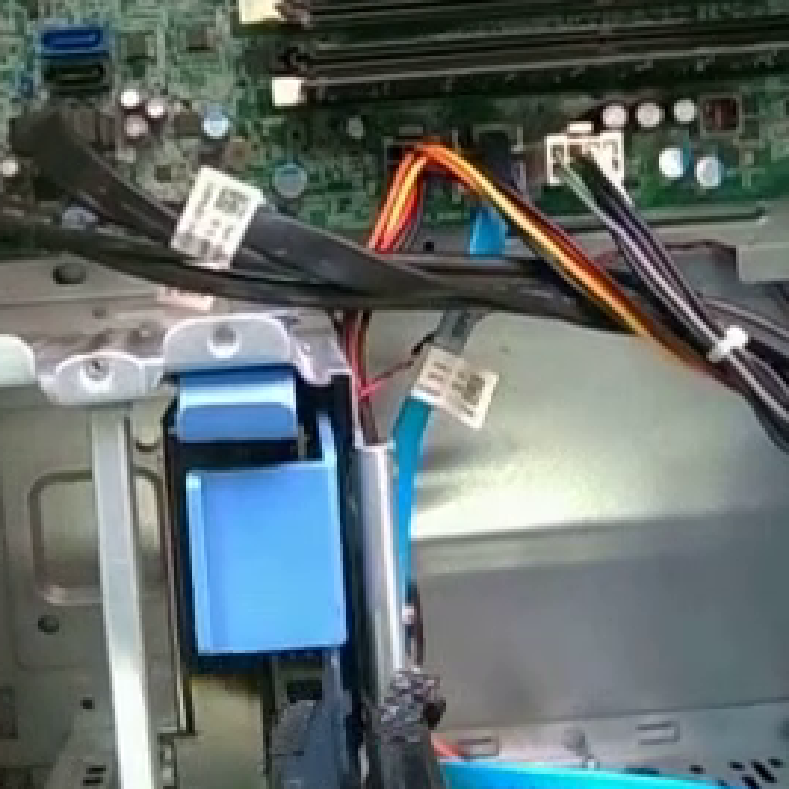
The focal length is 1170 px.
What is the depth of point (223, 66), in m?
0.30
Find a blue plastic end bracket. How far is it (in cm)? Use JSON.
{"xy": [264, 521], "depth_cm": 16.5}
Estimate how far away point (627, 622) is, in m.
0.33
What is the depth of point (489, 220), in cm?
26.7
